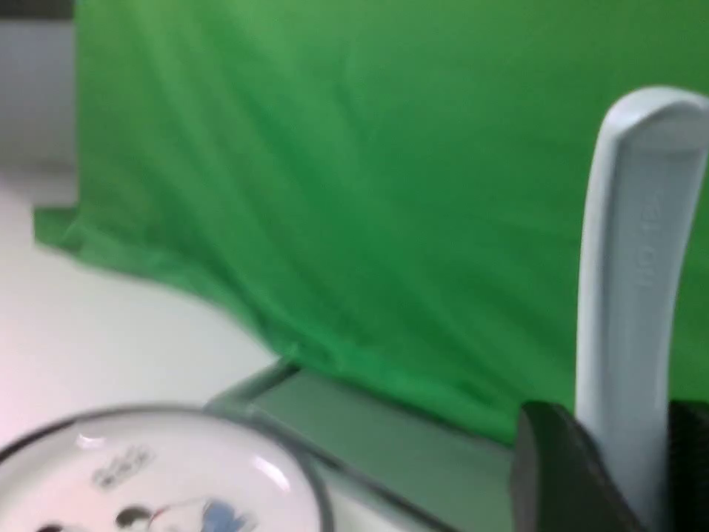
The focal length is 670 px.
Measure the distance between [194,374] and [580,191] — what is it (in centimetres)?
30.1

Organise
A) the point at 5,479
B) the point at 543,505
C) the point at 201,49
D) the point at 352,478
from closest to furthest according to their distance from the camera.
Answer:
the point at 543,505, the point at 5,479, the point at 352,478, the point at 201,49

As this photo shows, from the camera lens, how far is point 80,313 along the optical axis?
564 millimetres

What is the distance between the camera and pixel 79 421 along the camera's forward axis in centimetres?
40.2

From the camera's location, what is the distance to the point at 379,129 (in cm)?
47.8

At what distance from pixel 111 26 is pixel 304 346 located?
0.341 meters

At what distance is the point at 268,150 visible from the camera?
53.7cm

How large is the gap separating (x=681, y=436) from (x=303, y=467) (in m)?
0.311

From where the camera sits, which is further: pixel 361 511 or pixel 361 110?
pixel 361 110

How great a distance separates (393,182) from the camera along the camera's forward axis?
0.479 meters

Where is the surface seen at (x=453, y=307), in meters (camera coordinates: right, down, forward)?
(0.069, 0.029, 0.470)

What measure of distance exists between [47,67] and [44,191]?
783 mm

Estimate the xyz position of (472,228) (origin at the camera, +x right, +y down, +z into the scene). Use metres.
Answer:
(0.080, -0.025, 0.453)

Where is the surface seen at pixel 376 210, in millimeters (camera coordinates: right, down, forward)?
(16, -40, 490)

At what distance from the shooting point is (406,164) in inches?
18.56

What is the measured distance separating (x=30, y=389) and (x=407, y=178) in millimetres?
296

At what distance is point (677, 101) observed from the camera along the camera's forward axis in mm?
100

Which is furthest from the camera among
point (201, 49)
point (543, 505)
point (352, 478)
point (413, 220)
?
point (201, 49)

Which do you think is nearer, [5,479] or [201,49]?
[5,479]

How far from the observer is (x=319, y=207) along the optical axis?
519 mm

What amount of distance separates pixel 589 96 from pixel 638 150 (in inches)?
12.68

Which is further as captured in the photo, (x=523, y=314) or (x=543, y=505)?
(x=523, y=314)

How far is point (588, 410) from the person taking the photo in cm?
11.0
